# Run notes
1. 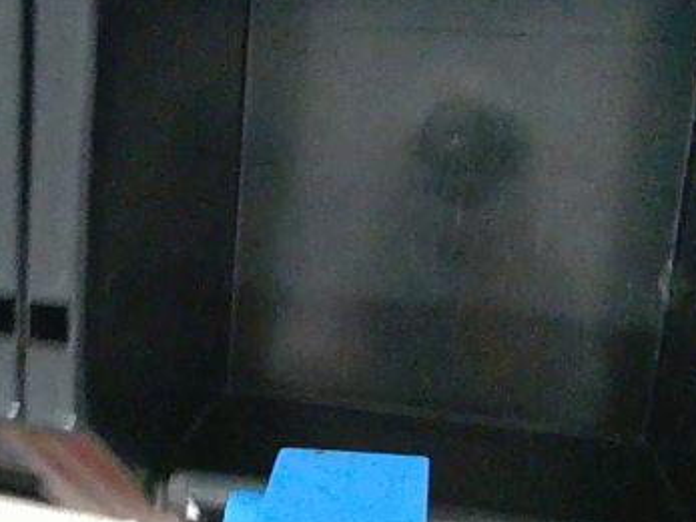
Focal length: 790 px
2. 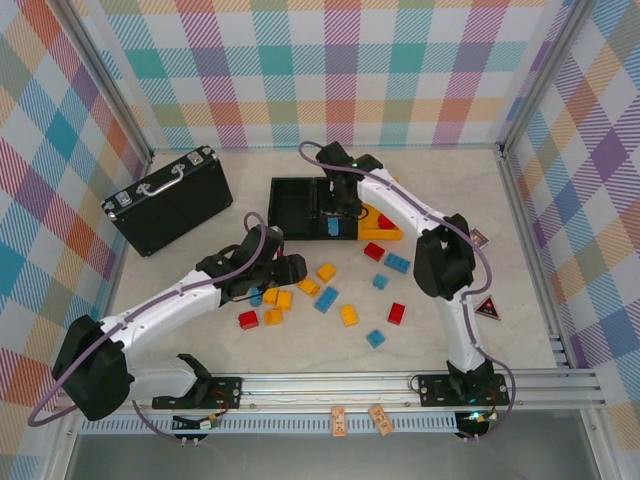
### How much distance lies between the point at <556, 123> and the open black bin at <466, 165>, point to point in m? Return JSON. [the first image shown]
{"result_m": 0.021}

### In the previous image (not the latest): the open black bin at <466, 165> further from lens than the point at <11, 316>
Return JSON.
{"result": true}

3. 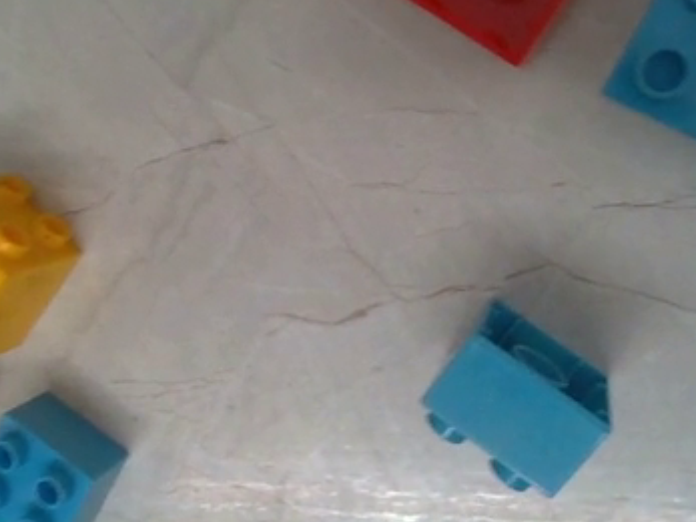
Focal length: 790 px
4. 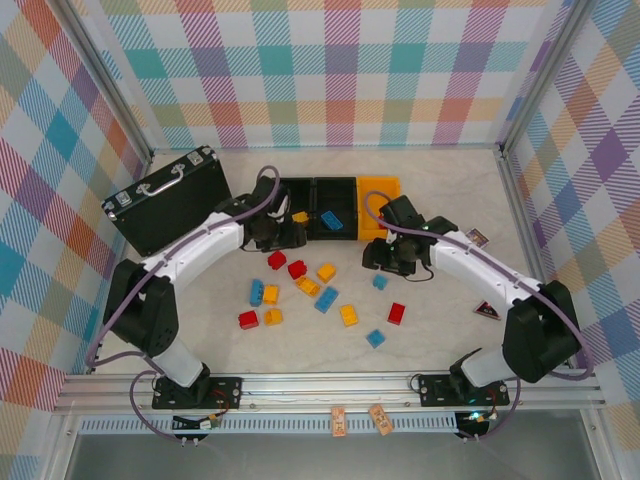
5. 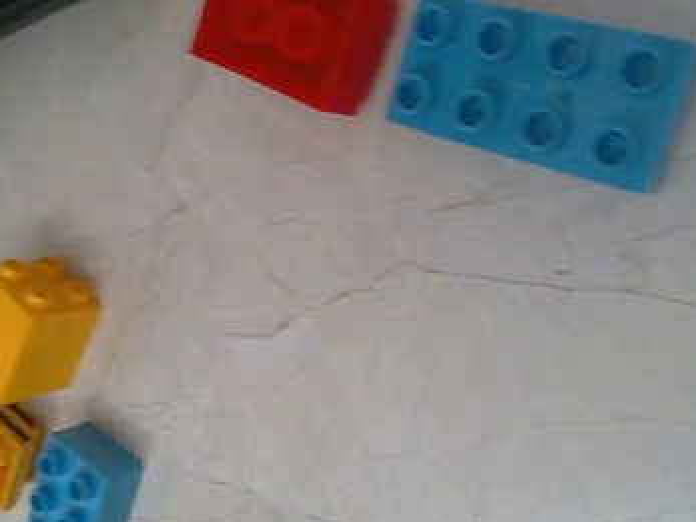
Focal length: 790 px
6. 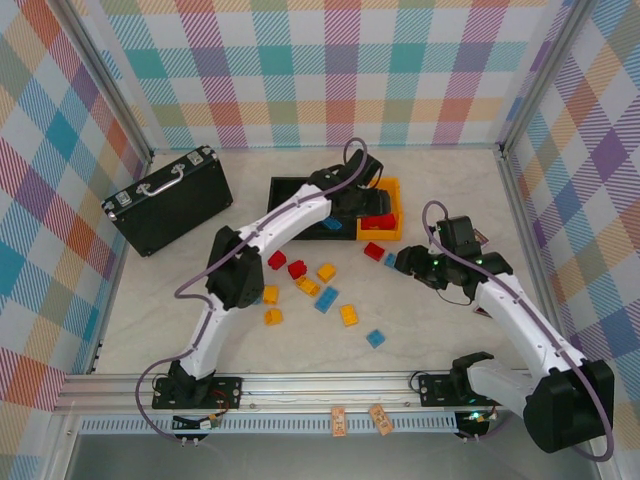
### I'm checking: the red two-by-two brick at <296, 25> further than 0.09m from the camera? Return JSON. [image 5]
{"result": true}

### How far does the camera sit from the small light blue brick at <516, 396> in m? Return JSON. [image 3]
{"result_m": 0.151}

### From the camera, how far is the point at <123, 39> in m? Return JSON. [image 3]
{"result_m": 0.196}

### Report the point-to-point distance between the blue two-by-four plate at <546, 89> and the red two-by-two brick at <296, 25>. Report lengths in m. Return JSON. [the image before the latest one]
{"result_m": 0.068}

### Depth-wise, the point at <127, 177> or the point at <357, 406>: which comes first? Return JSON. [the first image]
{"result": "point at <127, 177>"}

